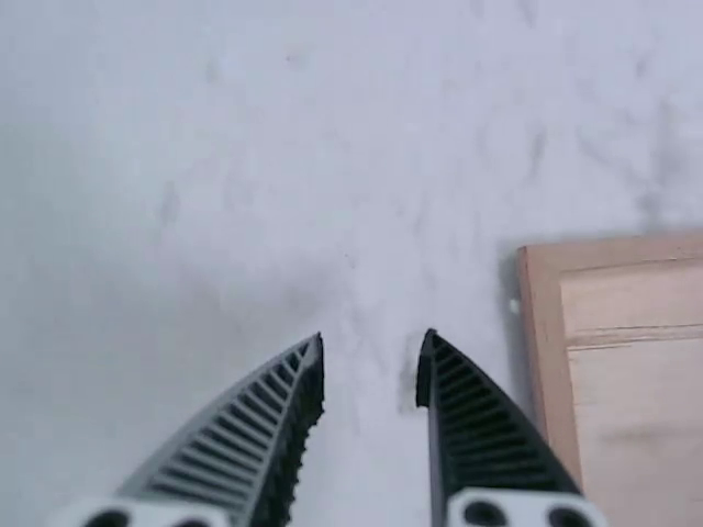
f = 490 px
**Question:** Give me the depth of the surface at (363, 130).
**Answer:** 165mm, roughly.

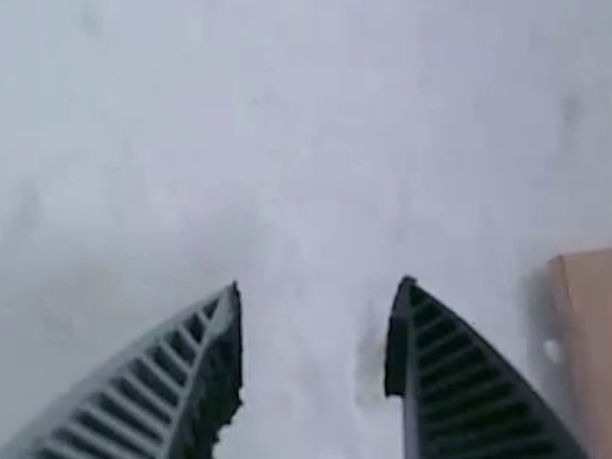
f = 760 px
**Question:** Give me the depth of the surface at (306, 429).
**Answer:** 156mm, roughly.

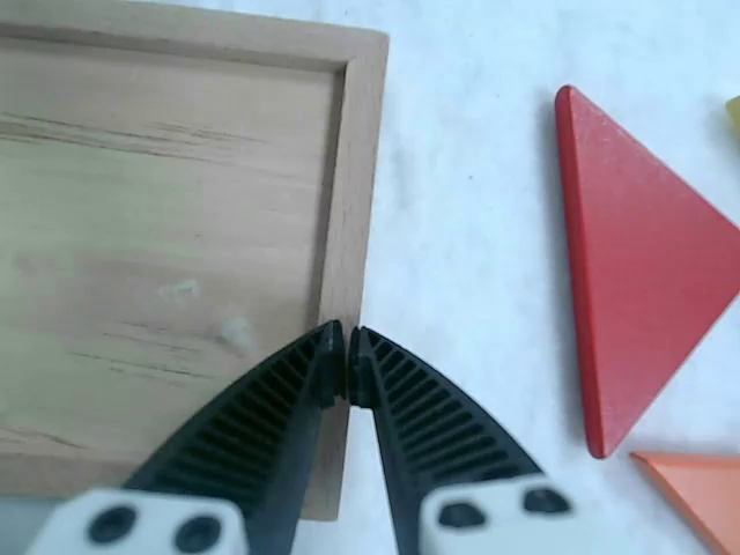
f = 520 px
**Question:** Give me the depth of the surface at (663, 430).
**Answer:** 129mm, roughly.

